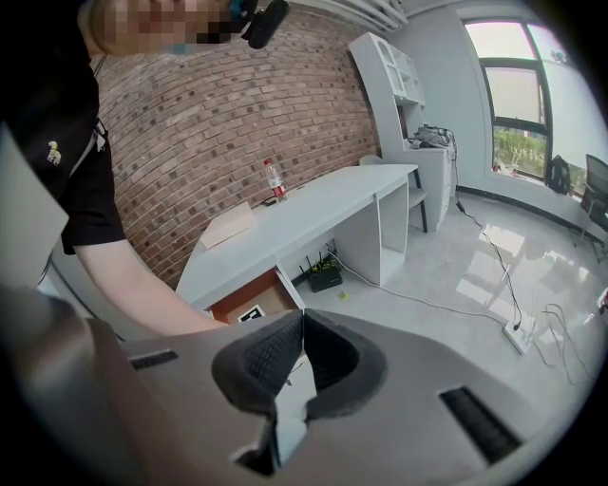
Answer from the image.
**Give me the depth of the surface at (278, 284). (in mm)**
582 millimeters

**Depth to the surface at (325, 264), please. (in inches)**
47.8 inches

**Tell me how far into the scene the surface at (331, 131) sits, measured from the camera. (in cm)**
94.8 centimeters

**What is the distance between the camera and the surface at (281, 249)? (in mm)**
398 millimeters

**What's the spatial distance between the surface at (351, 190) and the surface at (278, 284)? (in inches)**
20.1 inches

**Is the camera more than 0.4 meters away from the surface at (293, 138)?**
yes

